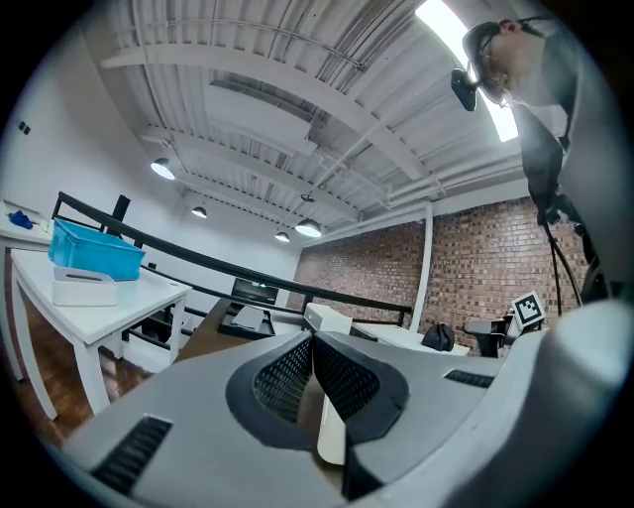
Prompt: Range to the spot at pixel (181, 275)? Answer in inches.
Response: ~165.1 in.

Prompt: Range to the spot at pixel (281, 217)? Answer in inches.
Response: ~185.1 in.

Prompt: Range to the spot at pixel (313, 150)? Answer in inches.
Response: ~71.8 in.

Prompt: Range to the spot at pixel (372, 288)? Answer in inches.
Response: ~105.0 in.

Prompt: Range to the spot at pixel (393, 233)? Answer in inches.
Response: ~101.9 in.

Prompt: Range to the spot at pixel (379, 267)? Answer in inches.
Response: ~105.2 in.

